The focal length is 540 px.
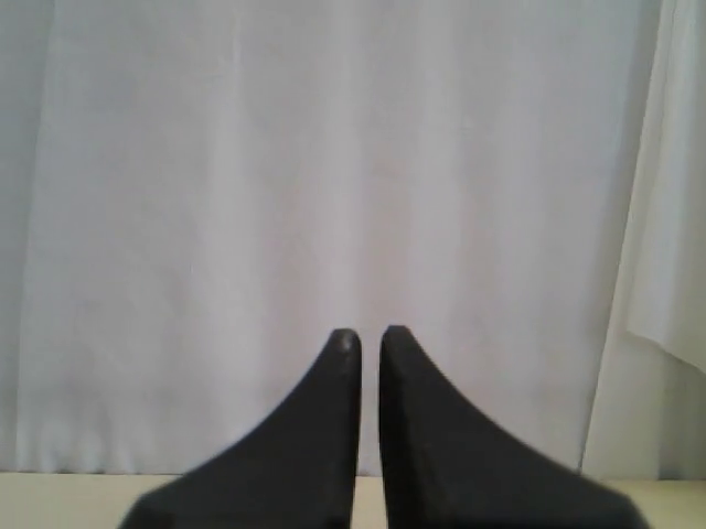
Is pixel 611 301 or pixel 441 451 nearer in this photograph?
pixel 441 451

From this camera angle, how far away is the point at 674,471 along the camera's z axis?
0.74 meters

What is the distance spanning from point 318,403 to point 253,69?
631 millimetres

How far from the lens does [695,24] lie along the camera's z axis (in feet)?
2.10

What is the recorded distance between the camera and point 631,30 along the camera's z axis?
0.68 metres

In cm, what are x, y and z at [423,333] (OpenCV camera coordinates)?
(9.2, 11.9, 70.6)

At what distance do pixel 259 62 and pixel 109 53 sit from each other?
17.6cm

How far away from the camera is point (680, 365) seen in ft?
2.39

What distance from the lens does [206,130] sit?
0.66 meters

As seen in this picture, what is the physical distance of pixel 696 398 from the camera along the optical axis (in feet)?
2.41

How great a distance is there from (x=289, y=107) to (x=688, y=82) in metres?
0.47

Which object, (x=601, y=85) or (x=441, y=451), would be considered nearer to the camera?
(x=441, y=451)

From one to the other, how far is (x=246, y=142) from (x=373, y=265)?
0.22 metres

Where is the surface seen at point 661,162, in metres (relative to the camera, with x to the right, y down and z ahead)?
(0.379, -0.098, 0.673)

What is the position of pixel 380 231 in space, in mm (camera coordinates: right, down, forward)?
(36, -13, 688)

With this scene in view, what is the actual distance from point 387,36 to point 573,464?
609 mm

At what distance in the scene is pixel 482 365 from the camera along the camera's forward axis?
2.350ft

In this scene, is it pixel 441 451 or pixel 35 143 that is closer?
pixel 441 451

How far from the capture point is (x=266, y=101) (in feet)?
2.18

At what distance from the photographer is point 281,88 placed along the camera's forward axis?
0.66m

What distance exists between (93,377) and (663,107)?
0.78 meters
